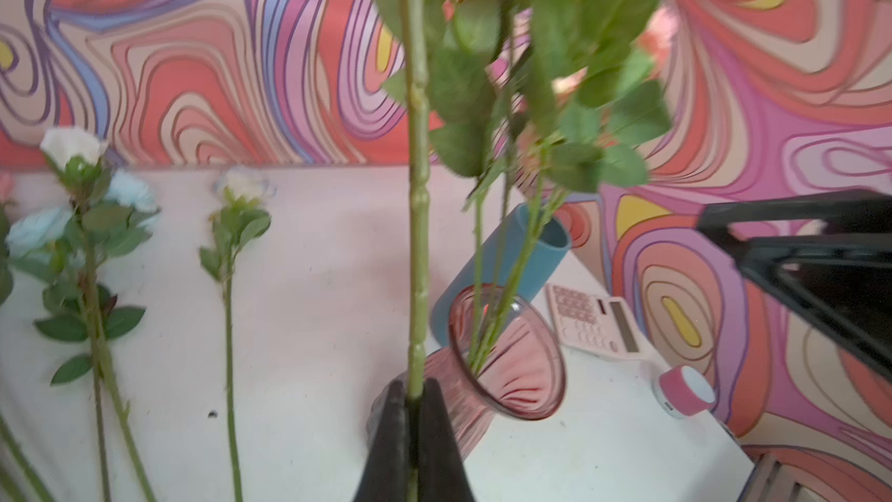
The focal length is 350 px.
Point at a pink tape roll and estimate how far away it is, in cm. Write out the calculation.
Location: (687, 390)
Opposite edges: (658, 401), (708, 382)
Apparent size = √((708 - 658)² + (401 - 382)²) = 53 px
Physical size ≈ 8.0 cm
Distance from the camera = focal length · physical size / apparent size = 350 · 8.0 / 53 = 52.8 cm
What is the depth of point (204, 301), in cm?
41.5
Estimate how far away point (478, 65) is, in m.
0.219
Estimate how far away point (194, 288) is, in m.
0.421
